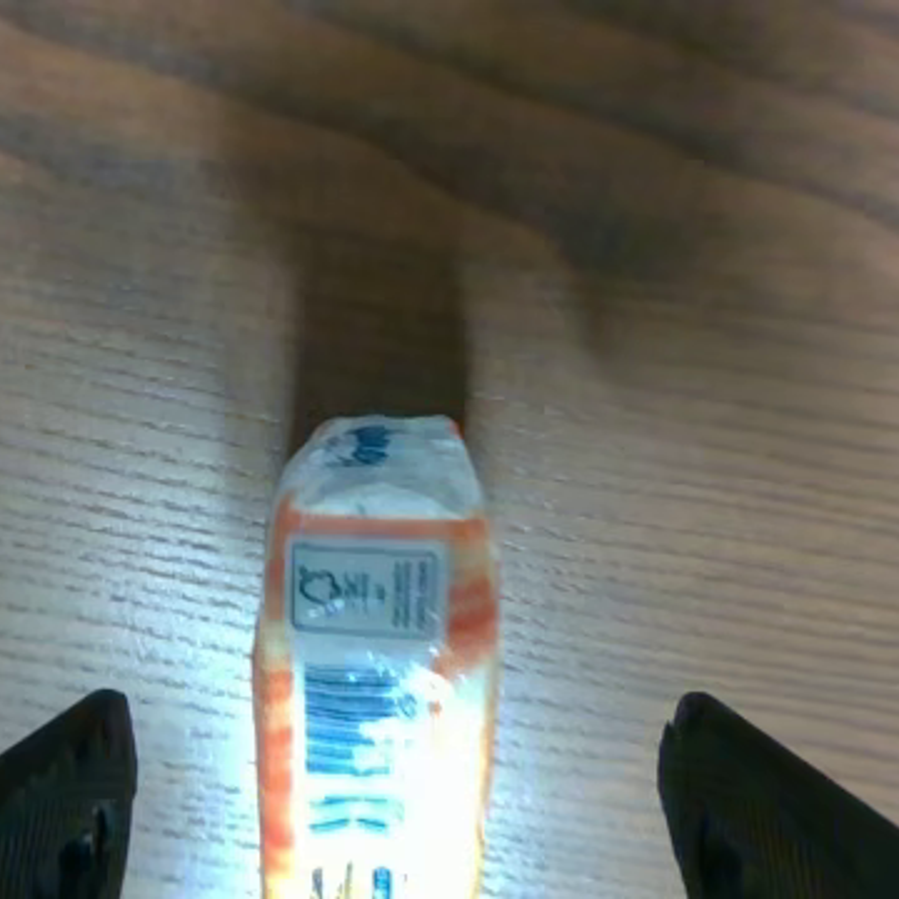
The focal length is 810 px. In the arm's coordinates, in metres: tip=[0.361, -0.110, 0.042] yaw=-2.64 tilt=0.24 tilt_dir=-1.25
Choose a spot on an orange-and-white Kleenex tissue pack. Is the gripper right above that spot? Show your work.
Orange-and-white Kleenex tissue pack: pixel (375, 658)
Where the gripper would land: (382, 732)
Offset right in the image: about -0.001 m
Offset up in the image: about 0.010 m
Image right, in the arm's axes = (cos(yaw), sin(yaw)) = (cos(-2.64), sin(-2.64)) = (-0.877, -0.481)
Image up, in the arm's axes = (-sin(yaw), cos(yaw)) = (0.481, -0.877)
Move = offset right * image right + offset up * image up = -0.001 * (-0.877, -0.481) + 0.010 * (0.481, -0.877) = (0.006, -0.008) m
New position = tip + move = (0.361, -0.110) + (0.006, -0.008) = (0.367, -0.118) m
Length of the move = sqrt(0.006^2 + (-0.008)^2) = 0.010 m
Lined up (within 0.02 m)? 0.010 < 0.02, so yes
